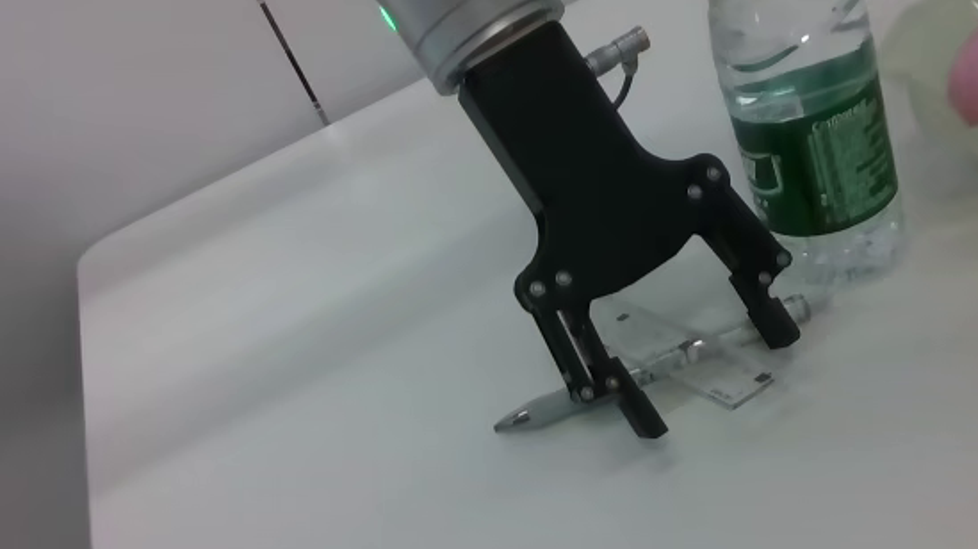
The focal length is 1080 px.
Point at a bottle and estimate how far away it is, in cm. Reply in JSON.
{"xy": [790, 27], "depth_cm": 39.2}
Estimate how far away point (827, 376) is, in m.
0.415
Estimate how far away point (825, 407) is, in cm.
40.1
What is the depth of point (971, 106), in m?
0.465
